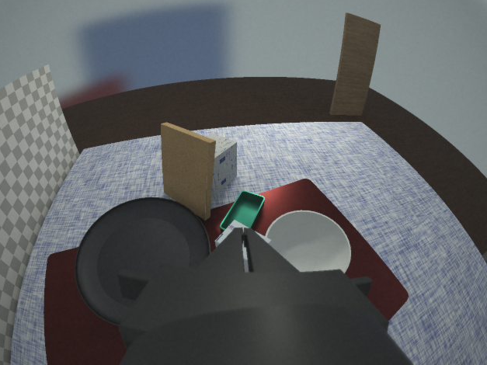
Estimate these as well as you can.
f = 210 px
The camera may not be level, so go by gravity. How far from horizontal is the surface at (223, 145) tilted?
Approximately 1°
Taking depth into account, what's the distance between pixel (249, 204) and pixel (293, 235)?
Approximately 112 mm
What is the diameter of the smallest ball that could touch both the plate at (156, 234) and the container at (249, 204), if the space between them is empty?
Approximately 25 mm
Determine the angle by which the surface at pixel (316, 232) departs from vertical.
Approximately 41°
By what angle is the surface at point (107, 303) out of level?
Approximately 16°
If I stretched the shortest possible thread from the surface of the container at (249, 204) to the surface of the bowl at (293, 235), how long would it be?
Approximately 38 mm
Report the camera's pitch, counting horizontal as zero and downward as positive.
Approximately 42°
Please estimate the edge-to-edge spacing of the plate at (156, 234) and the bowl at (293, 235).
Approximately 83 mm
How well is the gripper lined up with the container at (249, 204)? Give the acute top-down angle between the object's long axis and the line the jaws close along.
Approximately 67°
